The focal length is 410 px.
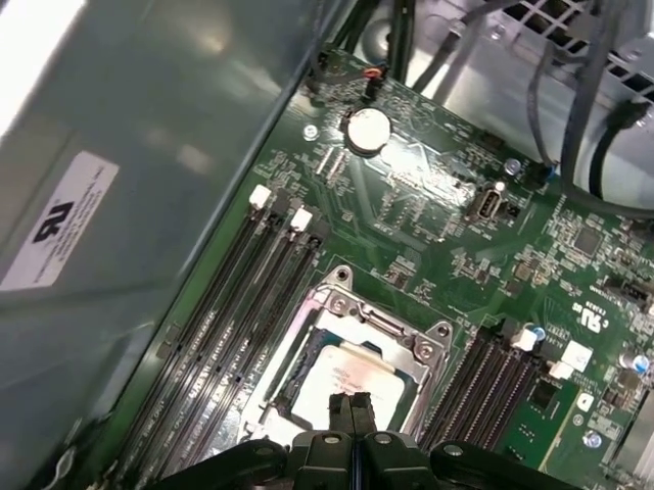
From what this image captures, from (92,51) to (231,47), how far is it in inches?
2.17

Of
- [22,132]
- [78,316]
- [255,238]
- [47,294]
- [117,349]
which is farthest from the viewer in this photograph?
[255,238]

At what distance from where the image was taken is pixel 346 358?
0.18 meters

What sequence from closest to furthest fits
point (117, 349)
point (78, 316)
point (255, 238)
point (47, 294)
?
point (47, 294)
point (78, 316)
point (117, 349)
point (255, 238)

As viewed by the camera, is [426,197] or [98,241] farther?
[426,197]

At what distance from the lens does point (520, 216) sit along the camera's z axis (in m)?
0.20

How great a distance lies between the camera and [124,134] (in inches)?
3.31

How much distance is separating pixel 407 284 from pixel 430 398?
0.182 ft

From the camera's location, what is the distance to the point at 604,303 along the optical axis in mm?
201

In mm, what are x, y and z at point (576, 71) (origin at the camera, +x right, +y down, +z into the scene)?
(135, -95, 215)

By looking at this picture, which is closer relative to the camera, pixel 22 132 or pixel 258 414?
pixel 22 132

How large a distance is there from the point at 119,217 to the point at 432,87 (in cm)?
17.6

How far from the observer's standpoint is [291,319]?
0.19 meters

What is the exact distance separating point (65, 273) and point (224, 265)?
97mm

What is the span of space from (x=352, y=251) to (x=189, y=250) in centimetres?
7.4

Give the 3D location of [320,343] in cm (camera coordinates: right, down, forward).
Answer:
(-0.2, 4.4, 18.8)

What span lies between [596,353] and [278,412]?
0.16 m

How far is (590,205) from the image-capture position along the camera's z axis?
0.631 ft

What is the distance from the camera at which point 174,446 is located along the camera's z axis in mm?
186

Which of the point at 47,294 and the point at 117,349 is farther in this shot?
the point at 117,349

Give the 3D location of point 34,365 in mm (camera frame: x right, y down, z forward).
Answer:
(-74, 30, 102)

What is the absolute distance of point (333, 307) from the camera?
0.610 feet

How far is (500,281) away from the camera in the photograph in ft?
0.65
